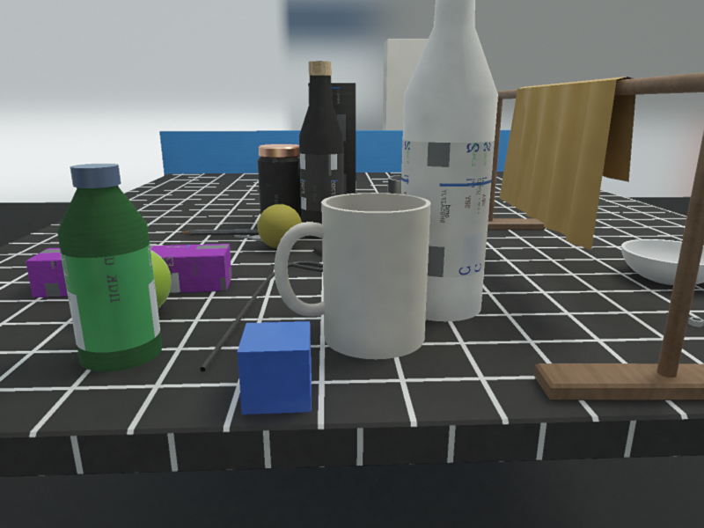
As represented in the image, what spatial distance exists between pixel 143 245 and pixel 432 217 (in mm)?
221

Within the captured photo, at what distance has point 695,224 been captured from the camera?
30.1cm

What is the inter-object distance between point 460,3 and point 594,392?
0.294 metres

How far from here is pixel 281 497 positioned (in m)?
1.238

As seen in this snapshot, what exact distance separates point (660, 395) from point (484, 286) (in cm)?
22.3

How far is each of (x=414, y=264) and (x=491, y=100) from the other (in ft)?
0.480

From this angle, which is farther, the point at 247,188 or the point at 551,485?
the point at 551,485

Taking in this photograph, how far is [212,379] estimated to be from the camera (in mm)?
350

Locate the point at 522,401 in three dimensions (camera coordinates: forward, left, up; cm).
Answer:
(32.4, -10.7, -8.6)

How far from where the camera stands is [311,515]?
118.5 cm

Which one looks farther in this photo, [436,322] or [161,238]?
[161,238]

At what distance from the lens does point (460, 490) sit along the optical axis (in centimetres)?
126.1

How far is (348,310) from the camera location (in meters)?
0.373

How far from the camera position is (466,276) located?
1.430ft

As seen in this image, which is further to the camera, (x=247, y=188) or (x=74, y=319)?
(x=247, y=188)

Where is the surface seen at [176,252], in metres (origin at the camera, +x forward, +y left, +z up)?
(0.515, 0.175, 0.012)

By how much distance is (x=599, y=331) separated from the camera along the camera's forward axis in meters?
0.425
